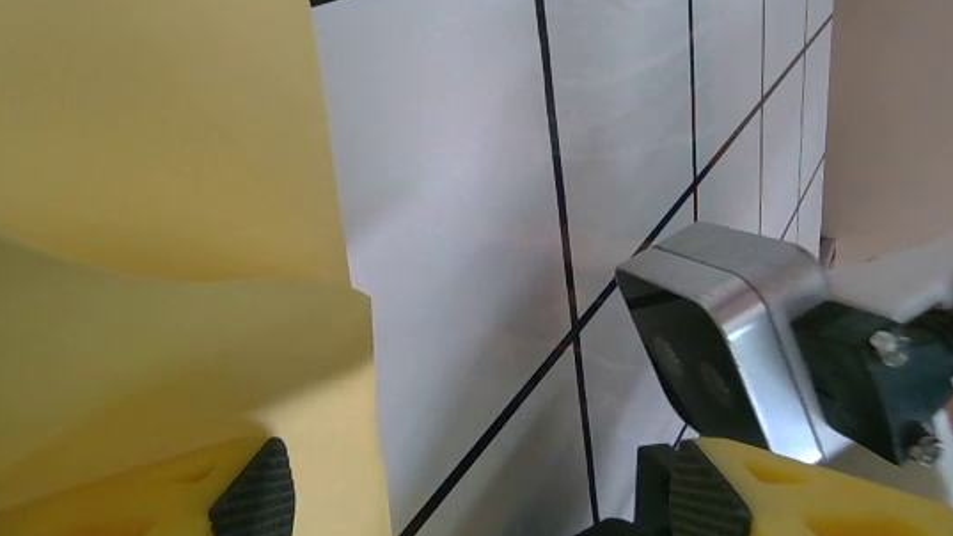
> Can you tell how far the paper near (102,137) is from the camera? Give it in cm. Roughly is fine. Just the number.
8
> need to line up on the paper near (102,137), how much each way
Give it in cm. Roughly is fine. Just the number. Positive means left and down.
+4, -5
